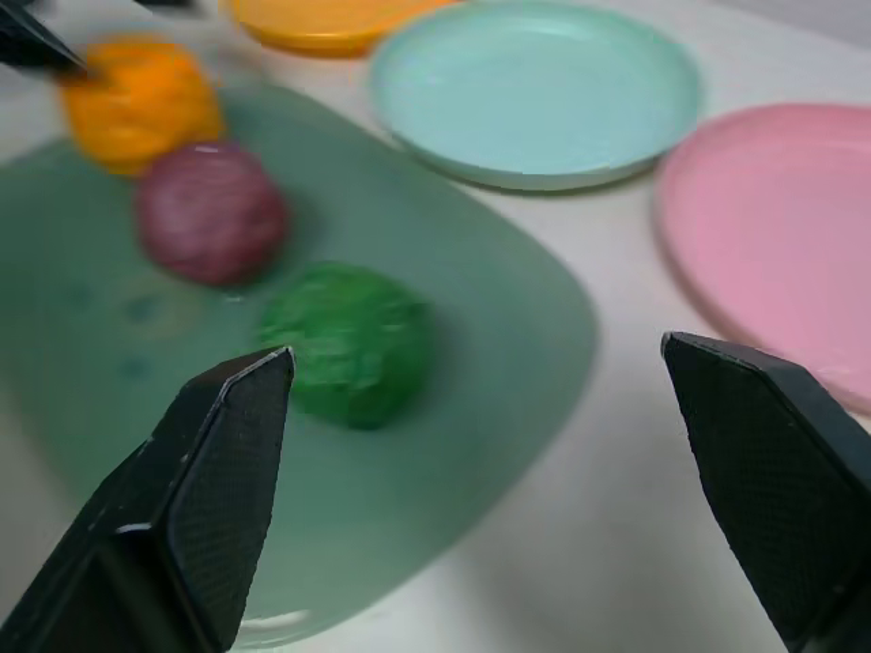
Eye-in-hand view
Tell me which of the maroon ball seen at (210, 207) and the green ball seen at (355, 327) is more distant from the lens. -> The maroon ball is more distant.
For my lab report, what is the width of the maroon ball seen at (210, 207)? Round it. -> That'd be about 0.06 meters.
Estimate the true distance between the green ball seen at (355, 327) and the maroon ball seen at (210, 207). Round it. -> ~0.09 meters
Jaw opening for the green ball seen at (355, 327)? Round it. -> Maybe 0.06 meters.
